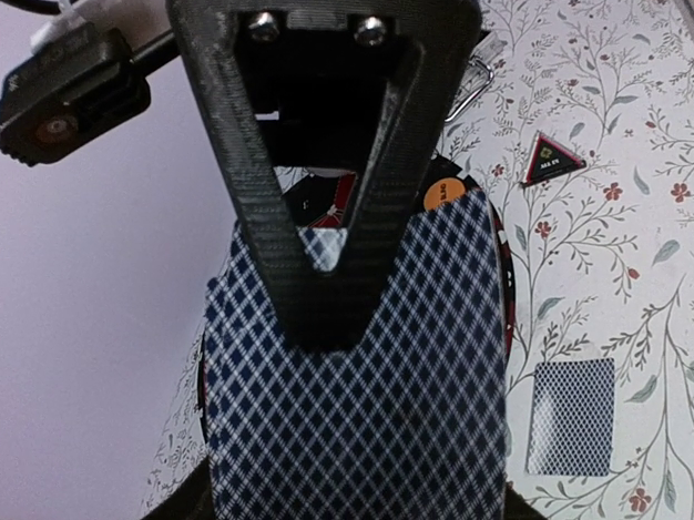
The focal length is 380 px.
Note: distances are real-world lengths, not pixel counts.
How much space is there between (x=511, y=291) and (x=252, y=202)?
0.281 metres

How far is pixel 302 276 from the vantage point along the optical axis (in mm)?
71

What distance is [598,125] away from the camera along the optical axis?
0.981ft

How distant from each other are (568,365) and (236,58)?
28.4 cm

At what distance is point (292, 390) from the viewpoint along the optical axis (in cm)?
6.5

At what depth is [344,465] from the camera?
0.199ft

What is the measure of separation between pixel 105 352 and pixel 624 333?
0.645 meters

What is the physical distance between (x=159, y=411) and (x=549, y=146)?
0.679m

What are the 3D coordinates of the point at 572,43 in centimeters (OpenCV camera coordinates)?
(27.8, -26.4, 35.5)

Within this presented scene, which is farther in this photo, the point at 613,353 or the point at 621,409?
the point at 613,353

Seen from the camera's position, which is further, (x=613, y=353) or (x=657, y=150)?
(x=657, y=150)

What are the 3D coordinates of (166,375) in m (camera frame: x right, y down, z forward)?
(-0.303, 0.195, 0.569)

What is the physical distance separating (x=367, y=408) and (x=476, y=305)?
0.086 ft

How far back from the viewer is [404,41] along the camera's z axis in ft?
0.223

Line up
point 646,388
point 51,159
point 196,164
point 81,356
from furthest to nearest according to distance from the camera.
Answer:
point 196,164
point 81,356
point 646,388
point 51,159

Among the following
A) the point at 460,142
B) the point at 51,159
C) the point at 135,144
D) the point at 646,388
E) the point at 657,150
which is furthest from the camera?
the point at 135,144

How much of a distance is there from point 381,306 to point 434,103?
0.042 metres

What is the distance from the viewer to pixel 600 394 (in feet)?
0.706

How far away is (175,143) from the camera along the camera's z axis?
56.9 centimetres

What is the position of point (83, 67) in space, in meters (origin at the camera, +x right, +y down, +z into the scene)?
(-0.077, -0.056, 0.082)

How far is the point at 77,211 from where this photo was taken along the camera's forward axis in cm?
46.0

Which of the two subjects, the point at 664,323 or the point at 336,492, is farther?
the point at 664,323

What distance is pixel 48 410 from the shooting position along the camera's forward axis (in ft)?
1.376
